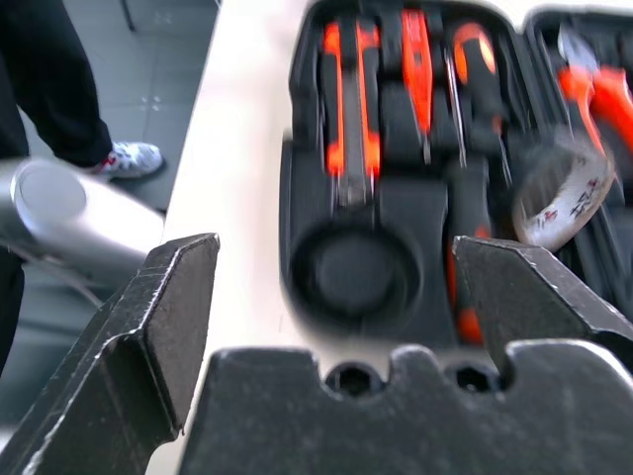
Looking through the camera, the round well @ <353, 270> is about 182 mm away.
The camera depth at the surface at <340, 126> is 220 mm.
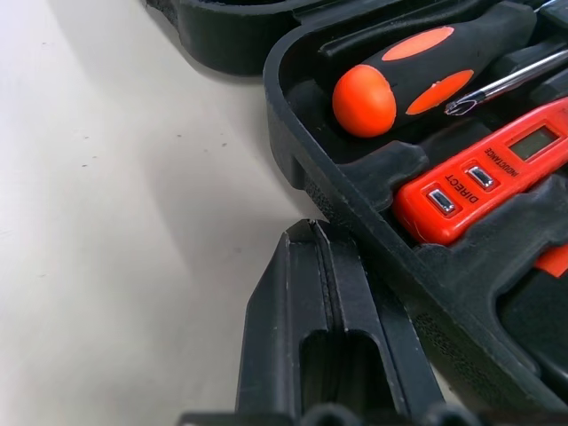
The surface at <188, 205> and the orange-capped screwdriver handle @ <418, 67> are 84 mm apart.
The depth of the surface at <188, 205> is 107 mm.
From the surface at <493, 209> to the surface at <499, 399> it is 51 mm.
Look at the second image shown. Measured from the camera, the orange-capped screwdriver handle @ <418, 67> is 110 mm away.
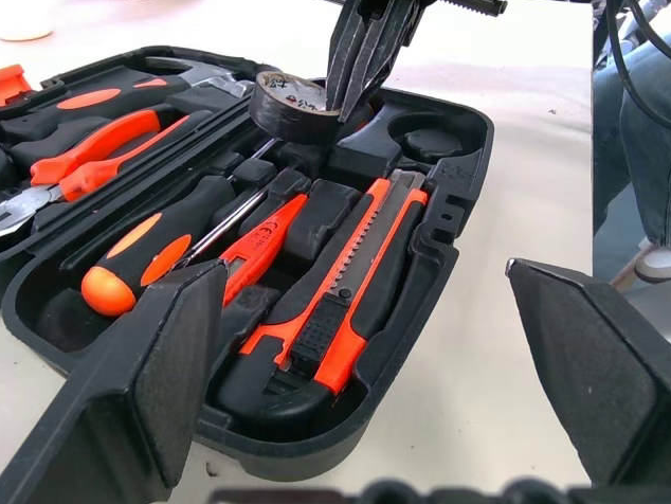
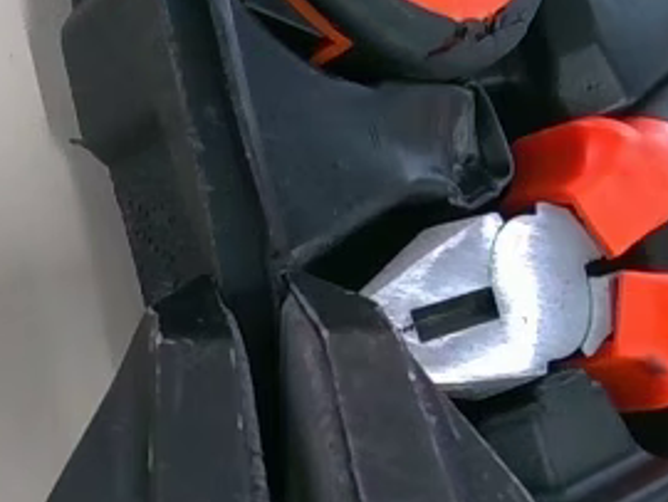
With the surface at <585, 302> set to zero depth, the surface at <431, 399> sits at -51 mm.
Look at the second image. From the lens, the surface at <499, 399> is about 66 mm away.
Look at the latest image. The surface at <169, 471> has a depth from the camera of 66 mm.
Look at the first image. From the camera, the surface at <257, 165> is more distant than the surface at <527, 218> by 31 mm.
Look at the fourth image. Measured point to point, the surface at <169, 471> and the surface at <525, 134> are 87 mm apart.
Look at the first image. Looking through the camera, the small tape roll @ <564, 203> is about 179 mm away.
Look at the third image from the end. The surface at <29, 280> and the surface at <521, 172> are 140 mm apart.
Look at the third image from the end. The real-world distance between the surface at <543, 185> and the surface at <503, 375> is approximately 61 mm.
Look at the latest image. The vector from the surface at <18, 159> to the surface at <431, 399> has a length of 61 mm.
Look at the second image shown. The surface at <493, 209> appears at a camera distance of 96 mm.
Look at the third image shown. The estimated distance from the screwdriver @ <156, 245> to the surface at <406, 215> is 111 mm.
